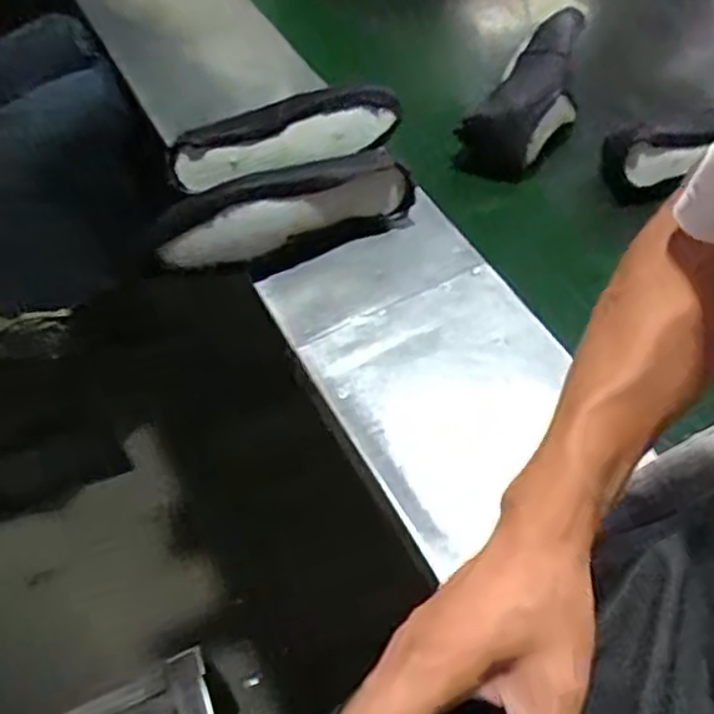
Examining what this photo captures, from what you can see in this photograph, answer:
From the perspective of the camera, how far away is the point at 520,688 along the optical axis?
1.101 ft

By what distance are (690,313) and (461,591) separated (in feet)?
0.60

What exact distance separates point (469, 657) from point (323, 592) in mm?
1103

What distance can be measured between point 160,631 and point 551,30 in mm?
1138

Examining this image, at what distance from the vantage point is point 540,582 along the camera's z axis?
35.2 cm

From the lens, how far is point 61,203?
3.378 feet

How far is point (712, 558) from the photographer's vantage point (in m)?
0.43

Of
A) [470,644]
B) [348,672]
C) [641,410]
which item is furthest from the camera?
[348,672]

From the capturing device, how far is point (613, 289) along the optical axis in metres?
0.42

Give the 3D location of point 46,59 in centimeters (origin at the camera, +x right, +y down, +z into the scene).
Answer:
(-45.1, -43.5, 117.0)

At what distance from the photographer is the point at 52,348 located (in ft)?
3.88

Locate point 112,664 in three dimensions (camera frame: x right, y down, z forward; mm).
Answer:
(-414, 524, 1379)

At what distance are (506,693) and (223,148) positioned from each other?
2.236 ft

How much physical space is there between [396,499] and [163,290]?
0.32 m

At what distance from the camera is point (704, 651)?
16.26 inches

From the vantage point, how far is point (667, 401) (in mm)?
395

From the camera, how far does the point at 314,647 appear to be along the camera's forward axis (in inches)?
51.82

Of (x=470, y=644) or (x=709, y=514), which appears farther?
(x=709, y=514)

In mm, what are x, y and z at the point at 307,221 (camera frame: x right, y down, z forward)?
(-50, -139, 812)

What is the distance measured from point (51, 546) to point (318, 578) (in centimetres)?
45.9

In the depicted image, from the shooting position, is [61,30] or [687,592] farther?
[61,30]

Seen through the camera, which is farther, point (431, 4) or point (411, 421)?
point (431, 4)

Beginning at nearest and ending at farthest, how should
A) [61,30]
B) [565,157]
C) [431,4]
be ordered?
[565,157], [61,30], [431,4]
